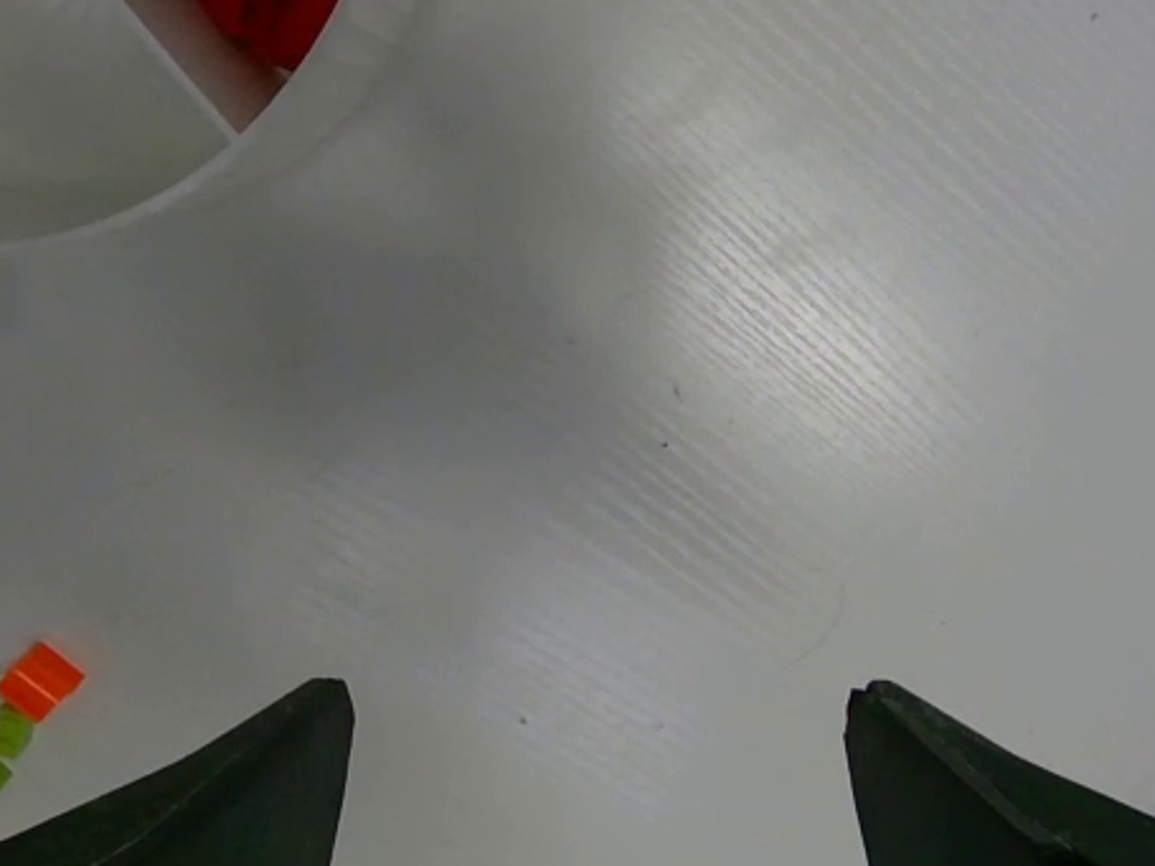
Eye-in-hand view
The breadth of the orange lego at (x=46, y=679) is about 19 mm.
